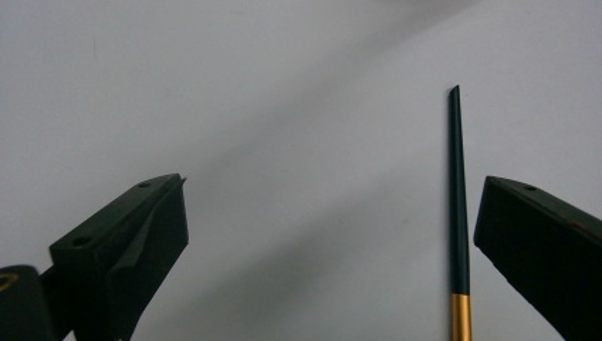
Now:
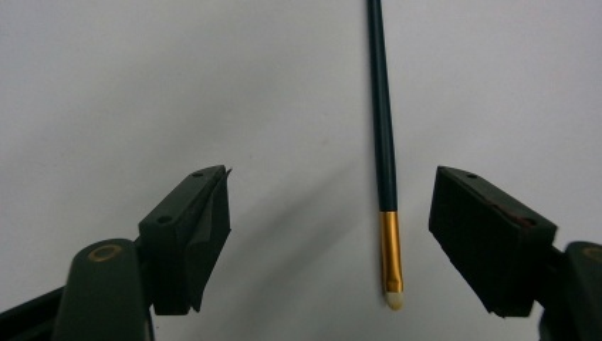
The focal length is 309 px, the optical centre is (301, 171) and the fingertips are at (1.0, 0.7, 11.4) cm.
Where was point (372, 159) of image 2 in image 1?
[447, 243]
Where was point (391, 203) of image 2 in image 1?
[464, 287]
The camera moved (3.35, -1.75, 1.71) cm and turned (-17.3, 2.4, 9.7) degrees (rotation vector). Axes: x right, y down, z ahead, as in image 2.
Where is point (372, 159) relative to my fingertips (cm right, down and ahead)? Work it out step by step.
Match in image 1: (447, 243)
Lens distortion: small
Corrected for the turn = (447, 243) rotated by (17.3, -2.4, -9.7) degrees = (432, 125)
Parallax in x = 432 − 372 = 60 px
Pixels from centre = 432 − 301 = 131 px
Depth = (focal length × move right − pixels from centre × move ahead) / parallax = (309 × 3.35 − 131 × 1.71) / 60 = (1035.15 − 224.01) / 60 = 811.14 / 60 = 13.5 cm
Right of the camera = (x − centre x) × depth / focal length = (372 − 301) × 13.5 / 309 = 3.1 cm
Down from the camera = (y − centre y) × depth / focal length = (159 − 171) × 13.5 / 309 = -0.5 cm
From the fingertips = (right, down, depth) − fingertips = (3.1, -0.5, 13.5) − (1.0, 0.7, 11.4) = (2.1, -1.2, 2.1) cm
If I closed now, would that point be between the fingertips? no
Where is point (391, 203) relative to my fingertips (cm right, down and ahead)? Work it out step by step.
Match in image 1: (464, 287)
Lens distortion: small
Corrected for the turn = (464, 287) rotated by (17.3, -2.4, -9.7) degrees = (449, 162)
Parallax in x = 449 − 391 = 58 px
Pixels from centre = 449 − 301 = 148 px
Depth = (focal length × move right − pixels from centre × move ahead) / parallax = (309 × 3.35 − 148 × 1.71) / 58 = (1035.15 − 253.08) / 58 = 782.07 / 58 = 13.5 cm
Right of the camera = (x − centre x) × depth / focal length = (391 − 301) × 13.5 / 309 = 3.9 cm
Down from the camera = (y − centre y) × depth / focal length = (203 − 171) × 13.5 / 309 = 1.4 cm
From the fingertips = (right, down, depth) − fingertips = (3.9, 1.4, 13.5) − (1.0, 0.7, 11.4) = (2.9, 0.7, 2.1) cm
If I closed now, would that point be between the fingertips? no
